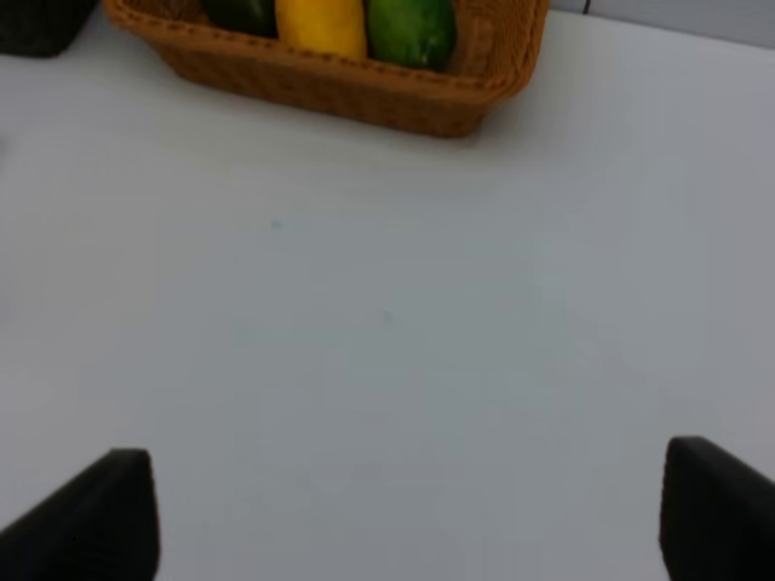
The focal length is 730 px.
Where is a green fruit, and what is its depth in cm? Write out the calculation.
Location: (413, 33)
Endpoints: (369, 35), (455, 35)
Size in the image = 455 - 369 = 86 px
True size ~ 6.0 cm
Depth = focal length * true size / size in the image = 730 * 6.0 / 86 = 50.9 cm
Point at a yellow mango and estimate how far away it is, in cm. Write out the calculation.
Location: (313, 24)
Endpoints: (277, 29), (365, 29)
Size in the image = 365 - 277 = 88 px
True size ~ 6.1 cm
Depth = focal length * true size / size in the image = 730 * 6.1 / 88 = 50.6 cm
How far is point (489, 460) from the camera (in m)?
0.393
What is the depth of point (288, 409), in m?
0.407
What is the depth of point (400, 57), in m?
0.508
